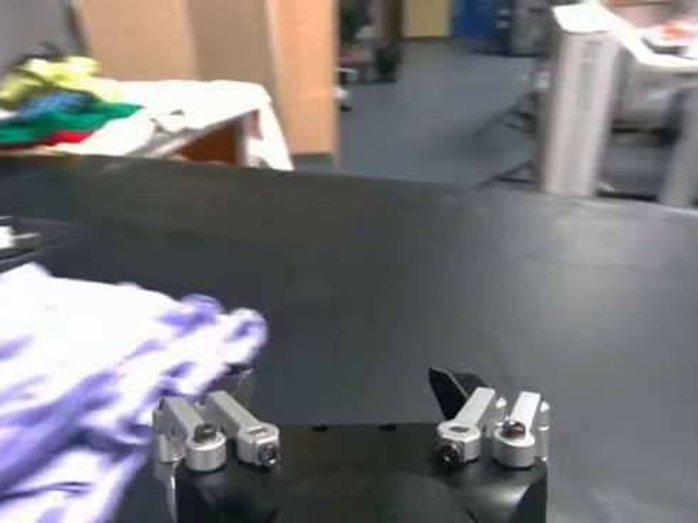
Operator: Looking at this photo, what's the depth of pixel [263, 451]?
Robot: Depth: 0.145 m.
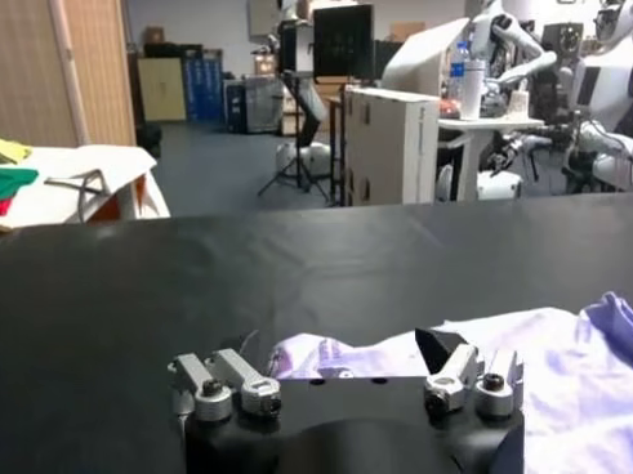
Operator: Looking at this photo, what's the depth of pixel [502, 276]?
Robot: Depth: 0.421 m.
